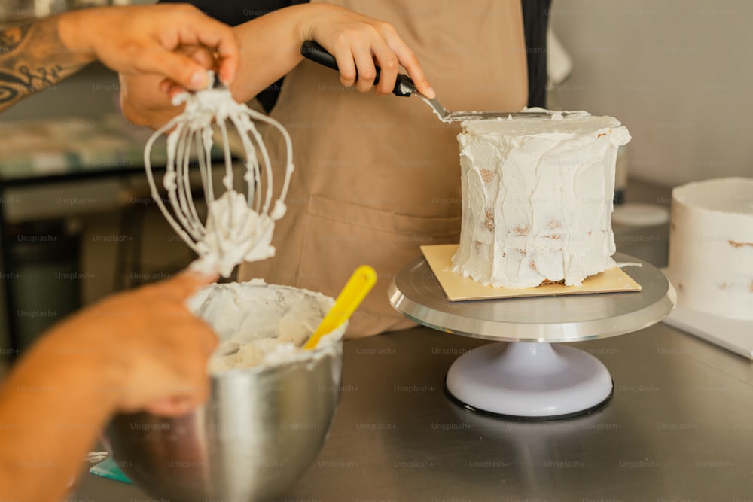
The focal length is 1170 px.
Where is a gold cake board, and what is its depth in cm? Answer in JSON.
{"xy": [490, 292], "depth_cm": 124.4}
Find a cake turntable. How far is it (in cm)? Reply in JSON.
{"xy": [532, 341], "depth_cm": 115.2}
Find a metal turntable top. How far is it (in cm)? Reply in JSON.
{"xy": [535, 309], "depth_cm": 120.2}
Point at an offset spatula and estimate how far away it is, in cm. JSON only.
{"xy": [409, 89], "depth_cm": 132.6}
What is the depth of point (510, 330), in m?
1.162
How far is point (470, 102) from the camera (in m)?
1.494
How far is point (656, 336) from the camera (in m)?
1.453
